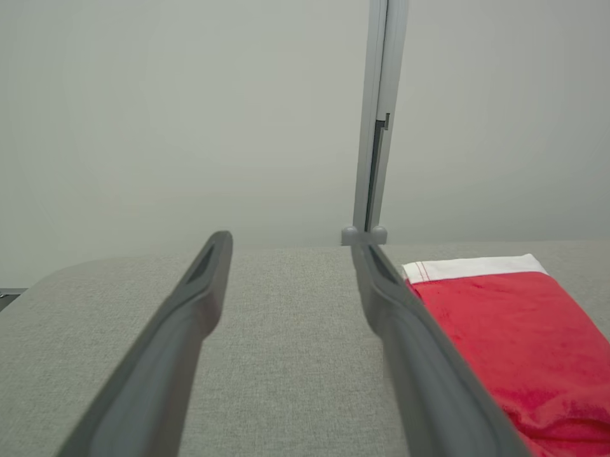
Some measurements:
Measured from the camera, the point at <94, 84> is 58.4 centimetres away.
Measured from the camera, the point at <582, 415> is 16.6 centimetres away.
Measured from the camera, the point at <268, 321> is 30.3 centimetres away.
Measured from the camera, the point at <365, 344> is 27.4 centimetres away.
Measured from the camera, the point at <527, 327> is 22.1 centimetres away.
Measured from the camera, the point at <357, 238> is 75.1 centimetres away.
